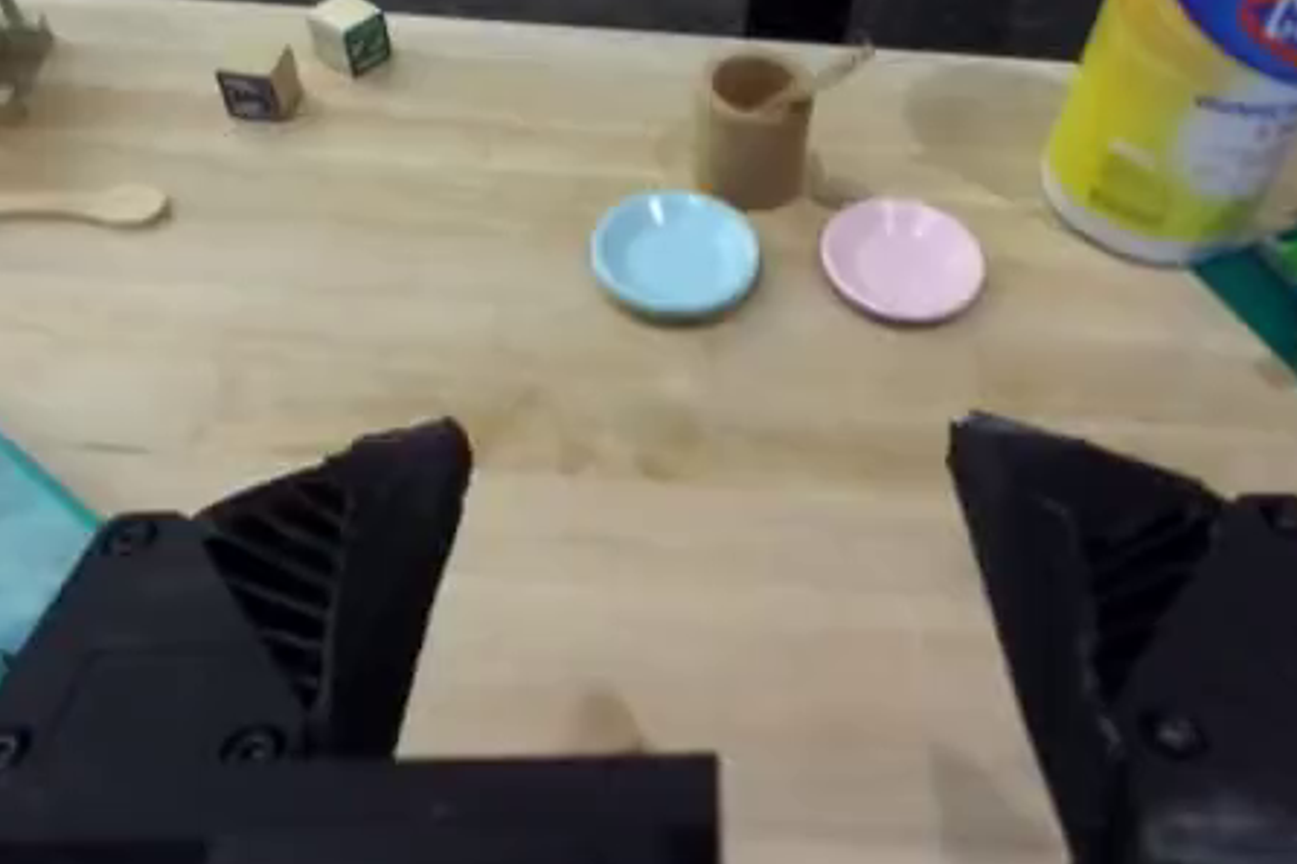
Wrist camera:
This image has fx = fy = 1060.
Q: Tell me: the wipes bottle or the blue dish at (676,251), which is nearer the camera?
A: The wipes bottle.
Q: Width across the cup, please. Report lengths in cm.
A: 5.4 cm.
Q: how wide would u say the pink dish at (902,263) is
Report lengths in cm.
A: 7.9 cm.
Q: How far apart, point to point, are the pink dish at (902,263) and the wipes bottle at (1228,48) (cm)?
A: 16.5 cm.
Q: Tell me the distance from the camera to the cup. Report lengths in cm.
A: 50.2 cm.
